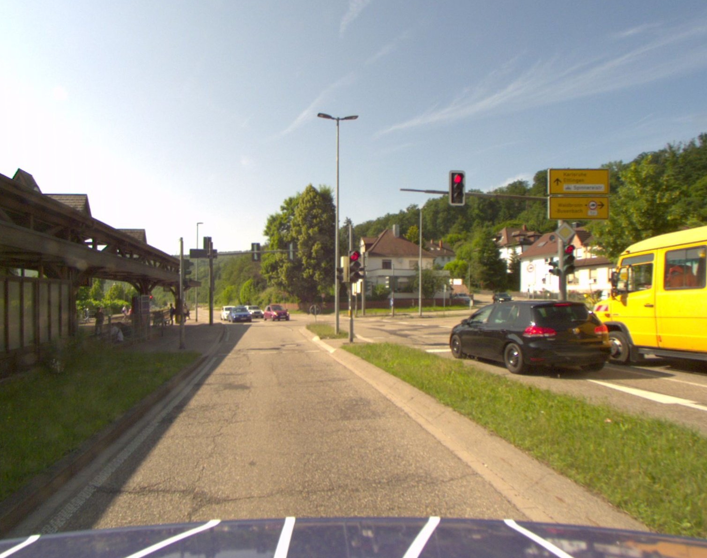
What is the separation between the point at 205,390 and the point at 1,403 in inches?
133

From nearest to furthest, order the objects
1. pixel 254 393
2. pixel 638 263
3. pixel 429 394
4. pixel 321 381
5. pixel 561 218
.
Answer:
pixel 429 394
pixel 254 393
pixel 321 381
pixel 638 263
pixel 561 218

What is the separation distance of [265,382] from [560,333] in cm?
567

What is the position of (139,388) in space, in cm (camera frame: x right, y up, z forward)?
(-392, -199, 716)

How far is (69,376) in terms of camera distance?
850 cm

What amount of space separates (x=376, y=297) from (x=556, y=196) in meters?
36.8

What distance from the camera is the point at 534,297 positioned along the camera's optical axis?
68779mm

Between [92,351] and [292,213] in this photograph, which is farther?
[292,213]

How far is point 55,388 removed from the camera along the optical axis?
7176 millimetres

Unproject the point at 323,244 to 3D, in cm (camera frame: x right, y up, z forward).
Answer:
(-448, 448, 5625)

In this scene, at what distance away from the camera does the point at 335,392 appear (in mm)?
7877

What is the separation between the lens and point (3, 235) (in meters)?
7.25

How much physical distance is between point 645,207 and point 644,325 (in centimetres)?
2057

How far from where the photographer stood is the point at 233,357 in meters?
12.9

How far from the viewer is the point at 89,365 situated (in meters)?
9.65

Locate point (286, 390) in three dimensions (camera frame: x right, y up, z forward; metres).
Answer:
(-1.34, -2.13, 7.91)

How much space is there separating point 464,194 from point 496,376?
9.61 m

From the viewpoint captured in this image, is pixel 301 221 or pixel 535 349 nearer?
pixel 535 349

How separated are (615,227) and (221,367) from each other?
85.0 ft

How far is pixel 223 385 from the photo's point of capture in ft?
27.7

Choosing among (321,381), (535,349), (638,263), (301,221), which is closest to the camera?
(535,349)

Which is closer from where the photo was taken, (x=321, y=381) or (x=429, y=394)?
(x=429, y=394)

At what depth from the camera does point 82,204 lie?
59.7 ft
